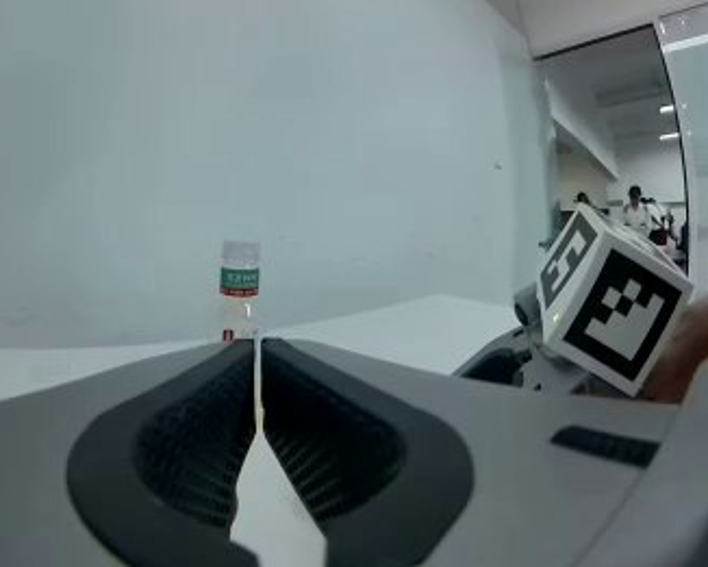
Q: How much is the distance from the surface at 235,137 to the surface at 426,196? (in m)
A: Estimated: 0.76 meters.
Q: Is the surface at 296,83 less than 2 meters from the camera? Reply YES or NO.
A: YES
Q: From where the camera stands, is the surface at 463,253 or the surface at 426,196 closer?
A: The surface at 426,196 sits closer.
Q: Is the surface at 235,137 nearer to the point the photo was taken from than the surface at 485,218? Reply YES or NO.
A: YES
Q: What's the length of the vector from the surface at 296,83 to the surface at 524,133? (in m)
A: About 1.65 meters, straight-line.
